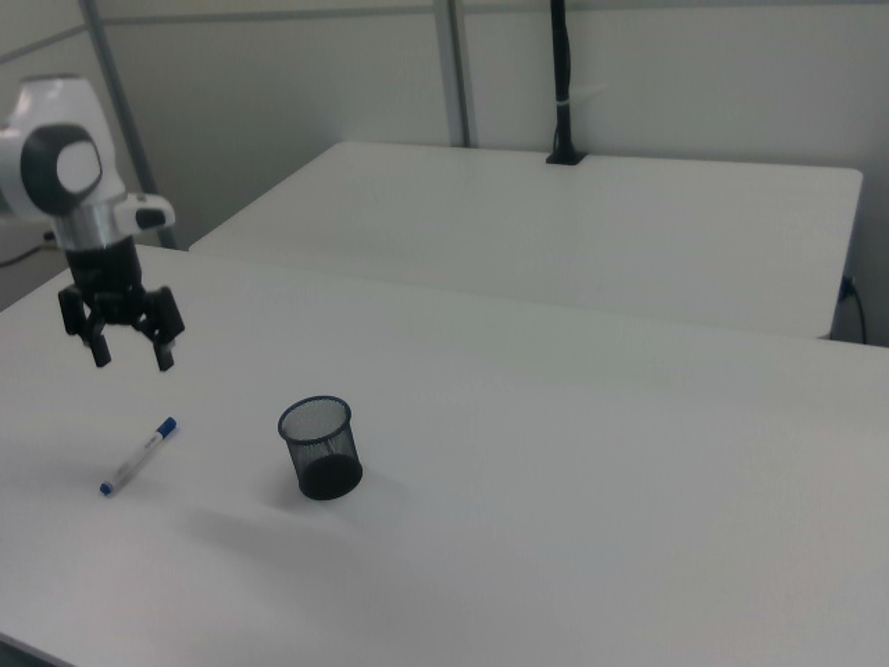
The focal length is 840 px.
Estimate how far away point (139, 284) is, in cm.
99.6
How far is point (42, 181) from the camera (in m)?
0.817
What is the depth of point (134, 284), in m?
0.987
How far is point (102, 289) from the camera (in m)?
0.967
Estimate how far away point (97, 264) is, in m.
0.955
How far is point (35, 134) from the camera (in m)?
0.821
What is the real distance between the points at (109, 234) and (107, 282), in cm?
5.9
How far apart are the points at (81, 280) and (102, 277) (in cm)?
2.7
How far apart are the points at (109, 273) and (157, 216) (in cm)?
8.5
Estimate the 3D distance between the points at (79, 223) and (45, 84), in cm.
14.7
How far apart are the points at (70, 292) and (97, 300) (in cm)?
4.4
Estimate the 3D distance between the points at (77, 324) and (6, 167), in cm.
27.6
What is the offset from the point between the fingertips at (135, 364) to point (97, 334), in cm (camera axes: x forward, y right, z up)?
-0.2, -4.6, 3.8
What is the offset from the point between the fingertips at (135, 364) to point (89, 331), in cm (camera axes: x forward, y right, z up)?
-2.0, -4.9, 4.2
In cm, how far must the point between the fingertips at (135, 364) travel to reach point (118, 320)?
6.9
